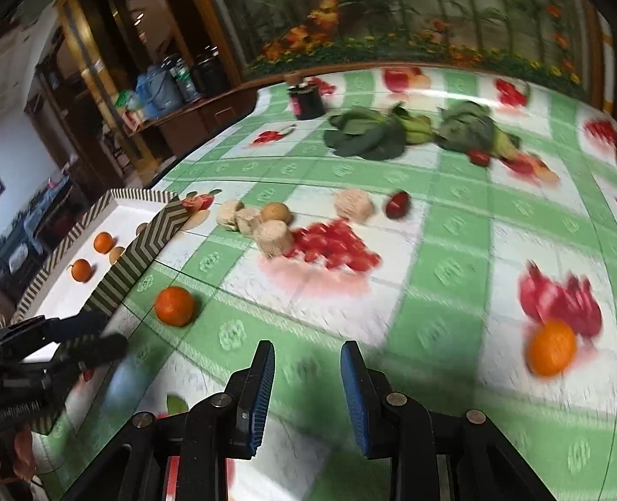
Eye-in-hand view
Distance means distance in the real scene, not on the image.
Find the distance between the point at [349, 307] and the point at [405, 405].
99 mm

Find the distance between the point at [102, 400] and the point at [249, 327].
158 mm

Find the distance between the point at [329, 149] and the point at [267, 302].
229 mm

Which object, the point at [102, 400] or the point at [329, 149], has more distance to the camera?
the point at [329, 149]

camera to the point at [249, 327] distance pls
174 mm

What's the depth of the point at [267, 302] in this frame?
186 mm

